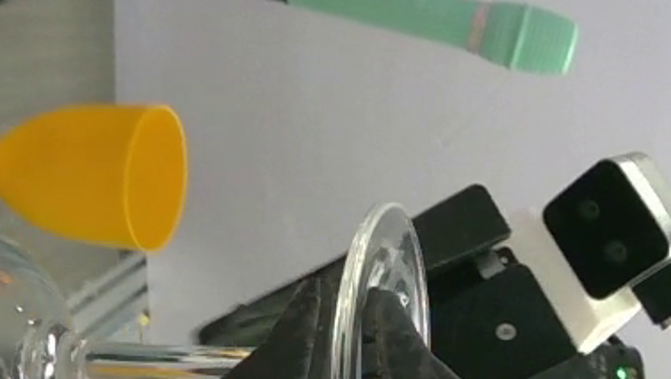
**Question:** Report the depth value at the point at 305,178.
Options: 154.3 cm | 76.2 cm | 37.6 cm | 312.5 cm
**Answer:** 76.2 cm

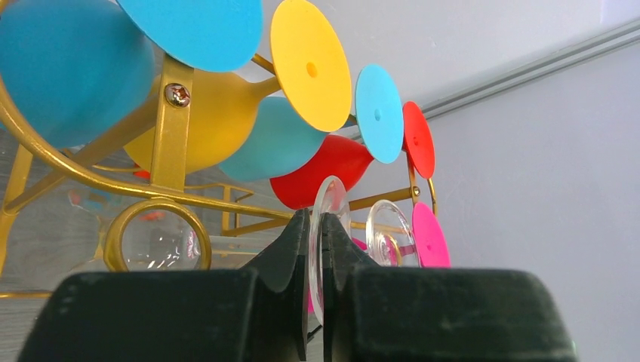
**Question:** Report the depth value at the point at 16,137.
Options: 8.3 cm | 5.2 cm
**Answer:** 8.3 cm

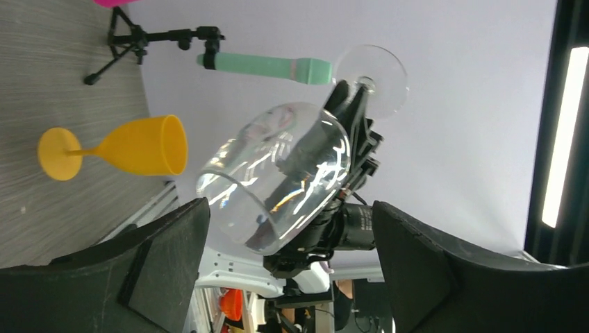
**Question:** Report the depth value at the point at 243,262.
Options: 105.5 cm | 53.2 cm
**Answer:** 53.2 cm

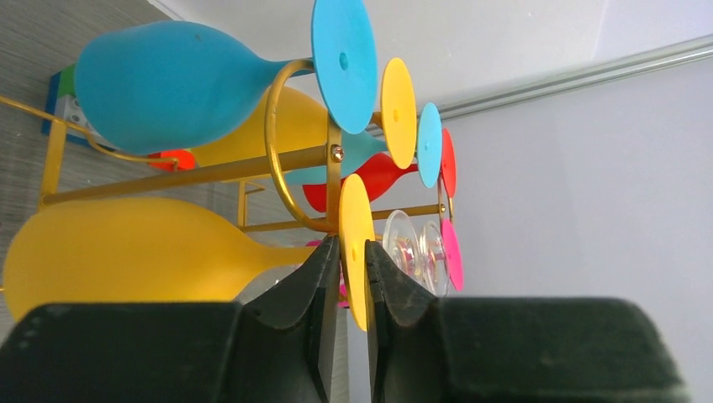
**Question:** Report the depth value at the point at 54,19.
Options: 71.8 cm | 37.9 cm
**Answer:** 37.9 cm

